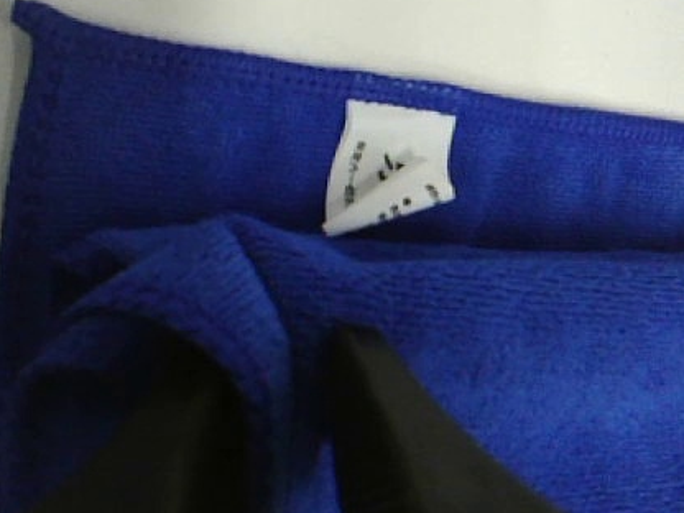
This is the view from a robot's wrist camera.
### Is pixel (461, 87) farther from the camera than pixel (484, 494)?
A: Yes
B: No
A

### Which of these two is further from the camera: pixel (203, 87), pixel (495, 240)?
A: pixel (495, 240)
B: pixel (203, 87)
A

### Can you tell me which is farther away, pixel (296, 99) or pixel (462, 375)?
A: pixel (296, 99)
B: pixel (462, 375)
A

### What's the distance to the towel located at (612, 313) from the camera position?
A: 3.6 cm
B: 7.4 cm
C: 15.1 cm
C

